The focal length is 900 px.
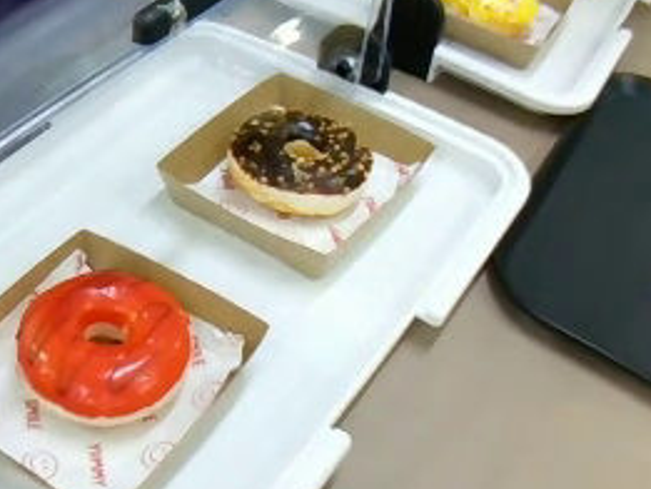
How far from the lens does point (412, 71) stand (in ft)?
2.376

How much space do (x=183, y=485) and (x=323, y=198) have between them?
0.683 feet

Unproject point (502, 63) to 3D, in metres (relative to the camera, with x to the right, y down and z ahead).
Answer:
(0.154, -0.154, 0.759)

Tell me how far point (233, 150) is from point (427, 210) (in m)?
0.137

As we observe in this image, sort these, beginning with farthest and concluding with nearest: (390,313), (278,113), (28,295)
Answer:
(278,113), (390,313), (28,295)

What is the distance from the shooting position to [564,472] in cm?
48.1

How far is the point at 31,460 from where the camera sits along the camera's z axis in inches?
16.63

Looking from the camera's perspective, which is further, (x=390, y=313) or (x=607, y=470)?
(x=390, y=313)

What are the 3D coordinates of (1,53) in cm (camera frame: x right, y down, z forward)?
(-14.6, -9.0, 39.2)

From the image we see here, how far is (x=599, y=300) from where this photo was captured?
58.3 cm

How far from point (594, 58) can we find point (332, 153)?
29.9 cm

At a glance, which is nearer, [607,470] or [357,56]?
[607,470]

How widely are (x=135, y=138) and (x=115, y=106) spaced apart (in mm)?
40

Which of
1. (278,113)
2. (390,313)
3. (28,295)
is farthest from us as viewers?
(278,113)

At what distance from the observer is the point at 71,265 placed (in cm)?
49.9

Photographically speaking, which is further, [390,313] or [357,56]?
[357,56]

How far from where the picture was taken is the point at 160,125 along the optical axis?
0.630 meters

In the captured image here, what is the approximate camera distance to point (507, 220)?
58.5 centimetres

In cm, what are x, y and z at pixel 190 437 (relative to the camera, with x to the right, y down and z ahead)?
(-6.5, 9.6, 43.7)

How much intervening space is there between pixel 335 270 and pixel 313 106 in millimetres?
147

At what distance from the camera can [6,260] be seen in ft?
1.706

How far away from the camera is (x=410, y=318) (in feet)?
1.689

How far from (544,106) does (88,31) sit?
1.318 feet
